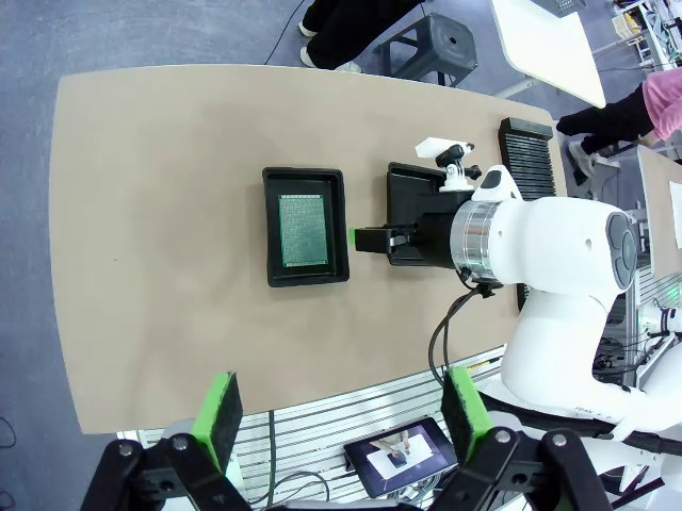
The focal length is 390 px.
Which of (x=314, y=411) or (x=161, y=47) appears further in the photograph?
(x=161, y=47)

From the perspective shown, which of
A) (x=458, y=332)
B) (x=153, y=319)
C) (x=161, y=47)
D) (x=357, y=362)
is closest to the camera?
(x=153, y=319)

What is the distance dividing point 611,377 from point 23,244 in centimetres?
263.7

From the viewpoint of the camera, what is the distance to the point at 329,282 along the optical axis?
24.65 inches

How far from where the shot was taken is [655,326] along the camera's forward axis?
1.348 meters

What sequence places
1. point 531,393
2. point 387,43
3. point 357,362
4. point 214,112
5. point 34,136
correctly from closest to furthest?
point 531,393 → point 214,112 → point 357,362 → point 34,136 → point 387,43

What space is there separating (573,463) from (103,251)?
60.8 centimetres

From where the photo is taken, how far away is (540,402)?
1.089 ft

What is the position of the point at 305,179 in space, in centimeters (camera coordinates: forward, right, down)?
(64.2, -6.2, -13.8)

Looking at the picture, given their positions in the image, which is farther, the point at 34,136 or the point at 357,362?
the point at 34,136

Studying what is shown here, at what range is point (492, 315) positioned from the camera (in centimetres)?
81.3

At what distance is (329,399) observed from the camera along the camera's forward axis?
2.619ft

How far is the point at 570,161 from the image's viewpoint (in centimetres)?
243.7

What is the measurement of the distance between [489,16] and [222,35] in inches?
72.82

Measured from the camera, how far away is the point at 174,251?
555 mm

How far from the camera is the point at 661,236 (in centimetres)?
132.4

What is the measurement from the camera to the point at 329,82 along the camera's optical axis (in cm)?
66.9

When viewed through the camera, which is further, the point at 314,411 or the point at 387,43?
the point at 387,43

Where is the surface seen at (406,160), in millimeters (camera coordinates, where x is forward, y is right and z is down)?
(730, 128, -197)

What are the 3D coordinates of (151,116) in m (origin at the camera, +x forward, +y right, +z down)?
(0.540, -0.307, -0.234)

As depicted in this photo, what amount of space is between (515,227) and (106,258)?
0.551 m

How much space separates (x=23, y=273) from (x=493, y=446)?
1577 mm

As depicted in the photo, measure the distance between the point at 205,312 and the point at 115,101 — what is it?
38.0 cm
